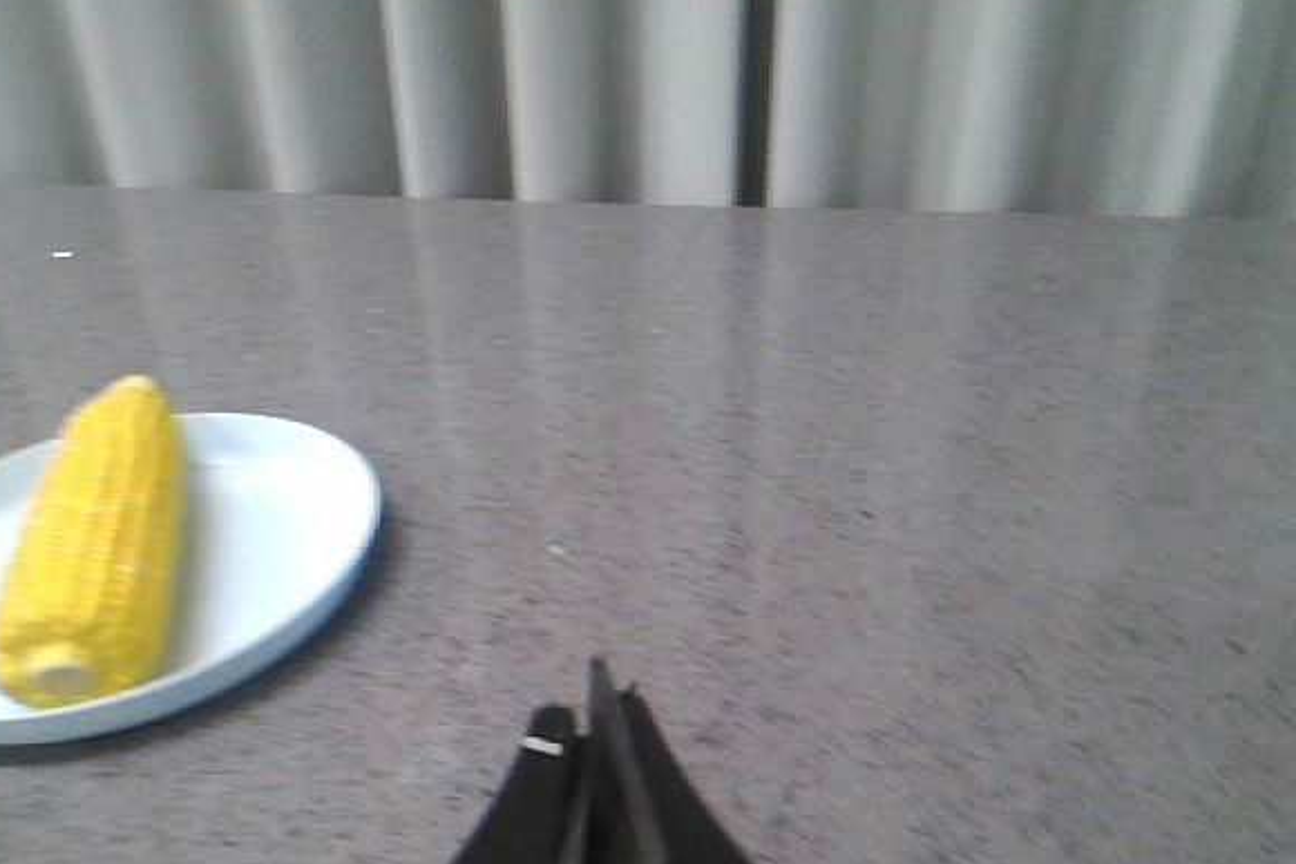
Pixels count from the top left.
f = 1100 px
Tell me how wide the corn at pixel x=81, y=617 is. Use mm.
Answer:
Approximately 50 mm.
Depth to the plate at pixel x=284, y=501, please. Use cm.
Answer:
44.1 cm or so.
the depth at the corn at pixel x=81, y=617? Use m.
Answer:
The depth is 0.326 m.
